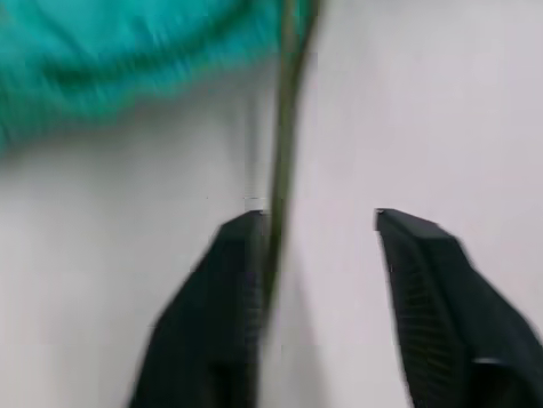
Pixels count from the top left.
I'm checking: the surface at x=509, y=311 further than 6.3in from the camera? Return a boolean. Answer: False
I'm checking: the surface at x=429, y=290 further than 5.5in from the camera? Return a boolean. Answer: False
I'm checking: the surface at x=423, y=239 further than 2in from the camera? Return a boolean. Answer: True
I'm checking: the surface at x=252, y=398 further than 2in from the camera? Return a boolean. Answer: True
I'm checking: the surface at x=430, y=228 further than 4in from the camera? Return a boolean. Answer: False
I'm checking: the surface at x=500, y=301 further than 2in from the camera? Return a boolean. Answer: True
